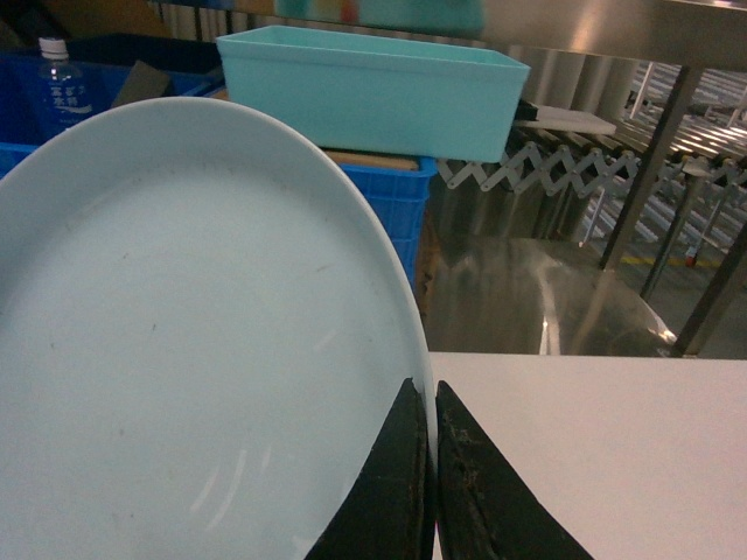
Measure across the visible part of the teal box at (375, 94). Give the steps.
Real size ≈ 32.2 cm
Edges: (225, 78), (515, 110)
Size in the image = √((515 - 225)² + (110 - 78)²) = 292 px
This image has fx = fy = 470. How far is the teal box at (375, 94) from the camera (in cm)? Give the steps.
Distance from the camera = focal length × real size / size in the image = 470 × 32.2 / 292 = 51.8 cm
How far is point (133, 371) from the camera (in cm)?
13.6
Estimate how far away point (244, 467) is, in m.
0.12
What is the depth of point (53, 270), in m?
0.15
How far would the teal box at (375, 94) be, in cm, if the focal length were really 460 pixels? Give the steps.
Distance from the camera = focal length × real size / size in the image = 460 × 32.2 / 292 = 50.7 cm
